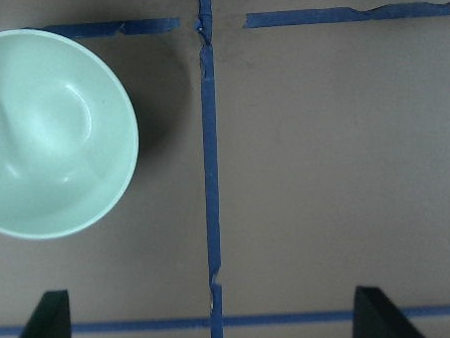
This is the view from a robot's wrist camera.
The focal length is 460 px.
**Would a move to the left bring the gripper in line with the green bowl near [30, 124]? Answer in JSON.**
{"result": true}

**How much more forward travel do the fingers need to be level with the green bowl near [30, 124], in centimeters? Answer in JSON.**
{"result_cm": 18.5}

